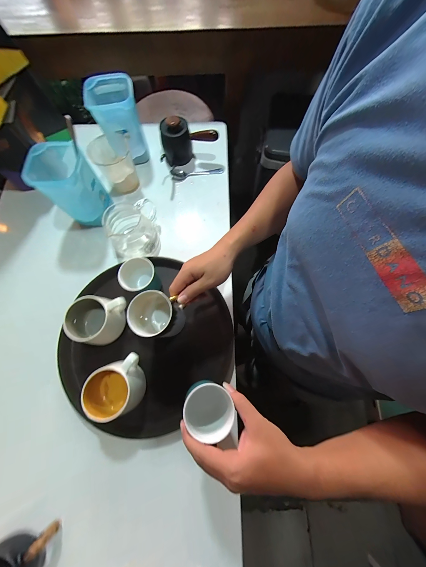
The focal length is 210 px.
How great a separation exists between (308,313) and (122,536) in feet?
1.825

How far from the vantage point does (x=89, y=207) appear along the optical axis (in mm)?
471

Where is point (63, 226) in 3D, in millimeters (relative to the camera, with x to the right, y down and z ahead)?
(-370, -141, 514)

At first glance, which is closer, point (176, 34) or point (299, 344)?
point (299, 344)

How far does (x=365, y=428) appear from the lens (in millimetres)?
269

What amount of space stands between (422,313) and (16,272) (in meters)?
0.682

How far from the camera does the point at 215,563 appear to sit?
0.376 meters

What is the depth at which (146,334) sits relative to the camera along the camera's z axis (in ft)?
1.036

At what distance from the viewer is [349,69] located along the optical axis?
17.8 centimetres

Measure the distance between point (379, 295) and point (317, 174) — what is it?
0.135 meters

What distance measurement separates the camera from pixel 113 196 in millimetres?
525

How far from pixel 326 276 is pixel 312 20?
0.617 metres

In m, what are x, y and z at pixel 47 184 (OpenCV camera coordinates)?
(-0.300, -0.179, 0.377)

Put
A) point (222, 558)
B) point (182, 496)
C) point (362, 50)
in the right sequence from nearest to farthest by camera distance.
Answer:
1. point (362, 50)
2. point (222, 558)
3. point (182, 496)

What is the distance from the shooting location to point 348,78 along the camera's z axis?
0.587 ft

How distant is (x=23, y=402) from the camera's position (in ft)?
1.621

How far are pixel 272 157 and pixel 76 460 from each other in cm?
103.7

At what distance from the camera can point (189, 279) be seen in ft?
1.116

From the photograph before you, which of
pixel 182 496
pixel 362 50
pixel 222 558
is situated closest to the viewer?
pixel 362 50

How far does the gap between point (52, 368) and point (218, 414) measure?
48.3cm

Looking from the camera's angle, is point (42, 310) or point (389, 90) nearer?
point (389, 90)

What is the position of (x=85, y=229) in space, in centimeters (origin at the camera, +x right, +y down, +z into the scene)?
(-31.1, -13.3, 50.8)

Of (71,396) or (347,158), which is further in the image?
(71,396)
